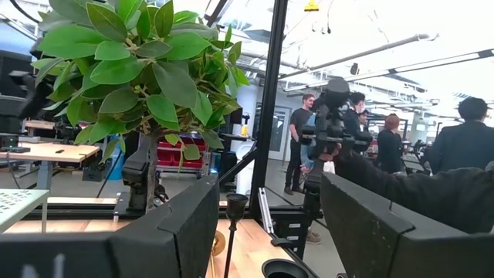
Operator: In the image seen by the wrist camera, must the arm shift upward or downward to aim at the black candlestick located at <235, 211>?
Robot: down
Operator: The black candlestick located at <235, 211> — depth in centimeters?
Robot: 32.2 centimeters
Operator: How far apart sideways are the gripper tips and the black candlestick located at <235, 211>, and in what direction in centimeters?
Robot: left: 2.8 centimeters
